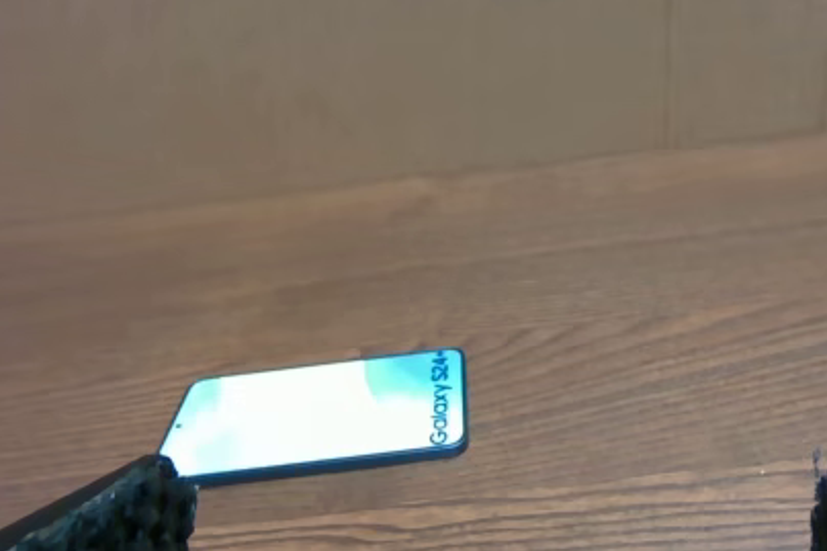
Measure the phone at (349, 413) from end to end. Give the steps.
Actual size ~ 15.7 cm
Edges: (167, 437), (465, 399)
Size in pixels = sqrt((465 - 167)**2 + (437 - 399)**2) = 300 px
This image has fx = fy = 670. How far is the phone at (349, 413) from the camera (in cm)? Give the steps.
Distance = focal length * actual size / size in pixels = 670 * 15.7 / 300 = 35.1 cm
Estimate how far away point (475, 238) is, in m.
0.51
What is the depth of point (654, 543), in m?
0.27
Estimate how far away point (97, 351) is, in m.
0.43
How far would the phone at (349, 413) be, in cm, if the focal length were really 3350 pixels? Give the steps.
Distance = focal length * actual size / size in pixels = 3350 * 15.7 / 300 = 175.3 cm
